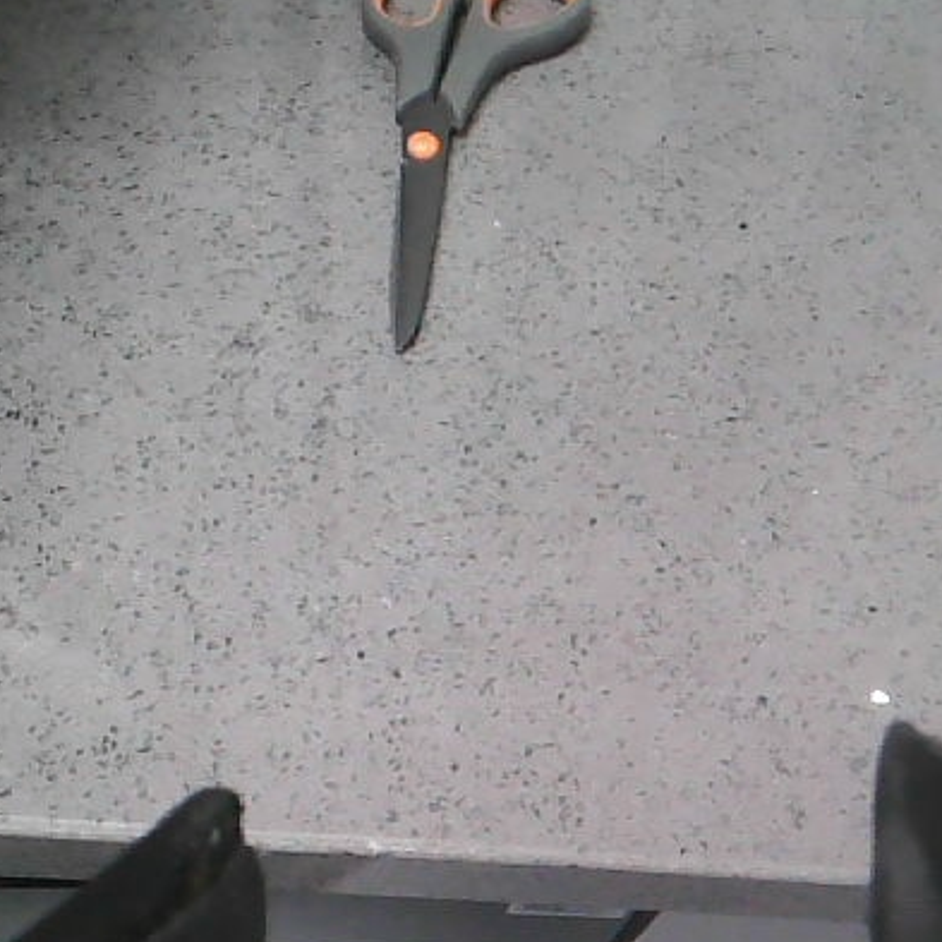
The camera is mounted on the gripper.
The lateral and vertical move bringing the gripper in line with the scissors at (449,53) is 4.1 centimetres left and 8.5 centimetres up.
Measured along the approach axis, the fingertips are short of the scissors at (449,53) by 34.6 centimetres.
